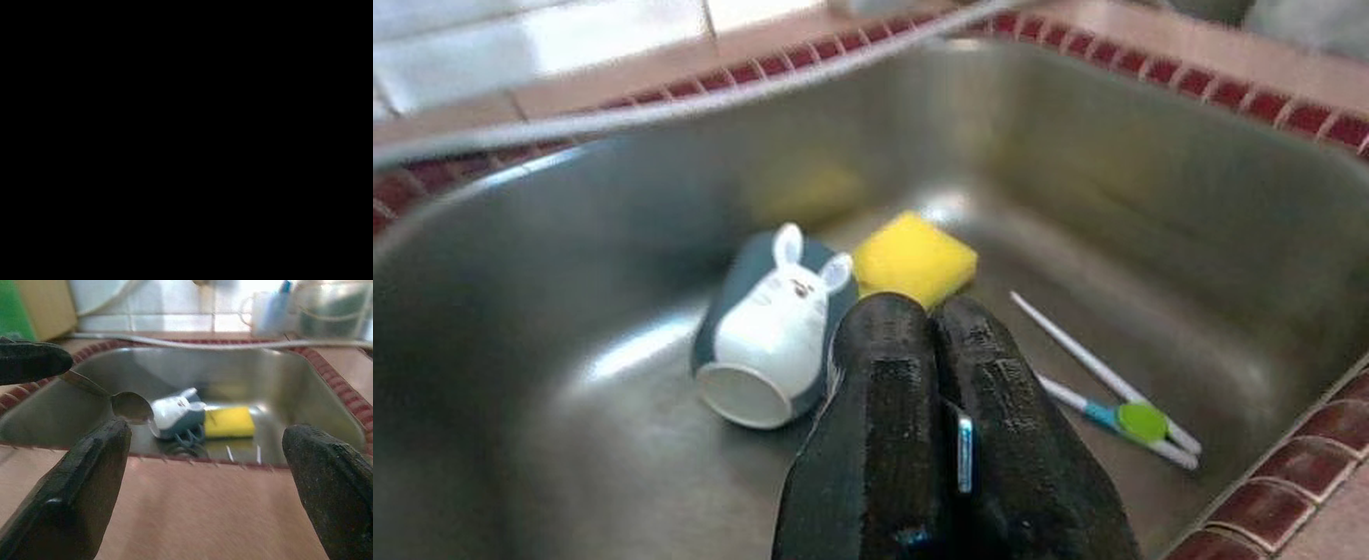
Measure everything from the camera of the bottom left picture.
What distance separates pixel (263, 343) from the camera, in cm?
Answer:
43.3 centimeters
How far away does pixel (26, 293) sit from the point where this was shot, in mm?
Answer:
367 millimeters
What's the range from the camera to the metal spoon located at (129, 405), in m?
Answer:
0.271 meters
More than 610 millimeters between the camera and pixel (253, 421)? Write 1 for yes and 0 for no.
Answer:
0
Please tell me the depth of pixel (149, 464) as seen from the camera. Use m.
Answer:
0.176 meters
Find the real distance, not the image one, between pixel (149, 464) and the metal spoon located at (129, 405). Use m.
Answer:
0.113 meters
